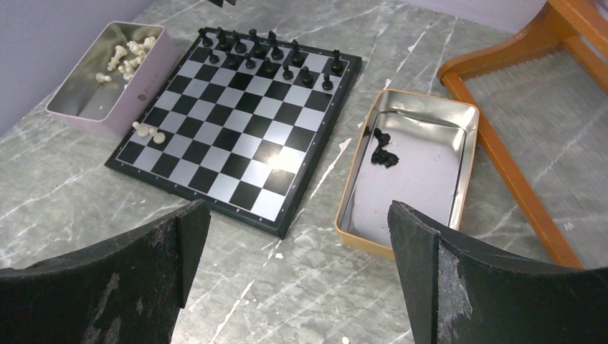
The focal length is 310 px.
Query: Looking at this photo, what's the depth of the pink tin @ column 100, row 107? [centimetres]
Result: 50.3
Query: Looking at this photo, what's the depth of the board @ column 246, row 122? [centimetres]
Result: 43.0
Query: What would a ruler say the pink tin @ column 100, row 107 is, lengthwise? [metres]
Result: 0.206
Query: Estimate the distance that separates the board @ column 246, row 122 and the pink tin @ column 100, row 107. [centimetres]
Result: 26.7
